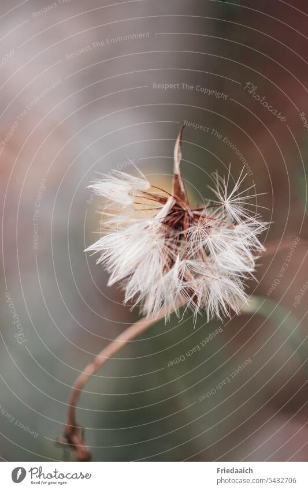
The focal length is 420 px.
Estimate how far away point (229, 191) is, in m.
0.078
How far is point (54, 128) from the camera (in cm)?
7.9
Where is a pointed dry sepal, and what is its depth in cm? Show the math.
Pixel: (177, 174)
Opposite edges: (181, 205), (182, 126)
Span in pixels = √((182 - 181)² + (205 - 126)²) = 79 px
Actual span ≈ 1.4 cm
Depth = focal length × actual span / span in pixels = 420 × 1.4 / 79 = 7.4 cm
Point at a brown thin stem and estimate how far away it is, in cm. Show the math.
Pixel: (84, 377)
Opposite edges: (64, 443), (178, 303)
Span in pixels = √((178 - 64)² + (443 - 303)²) = 181 px
Actual span ≈ 3.4 cm
Depth = focal length × actual span / span in pixels = 420 × 3.4 / 181 = 7.9 cm
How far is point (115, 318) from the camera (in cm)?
7.8
